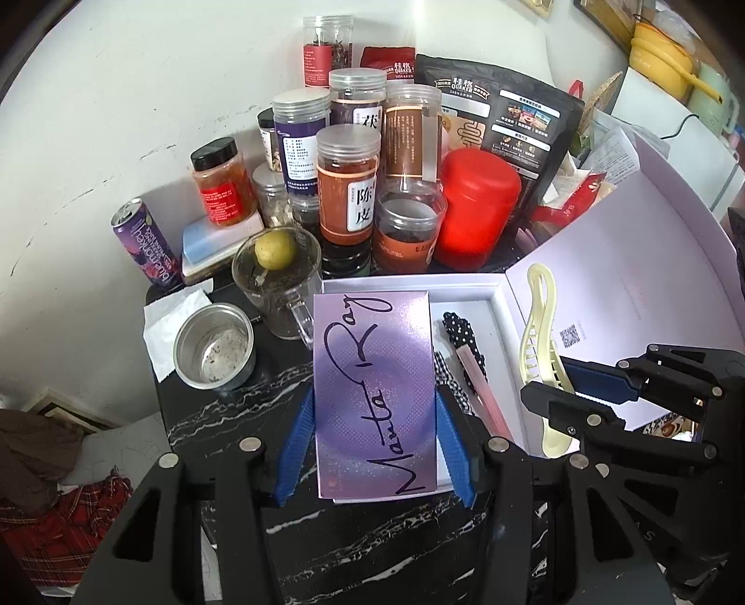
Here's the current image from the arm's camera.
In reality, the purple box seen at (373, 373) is 4.7 cm wide.
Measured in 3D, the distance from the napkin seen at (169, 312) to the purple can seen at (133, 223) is 13.0 cm.
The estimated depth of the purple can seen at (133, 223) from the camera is 24.7 cm.
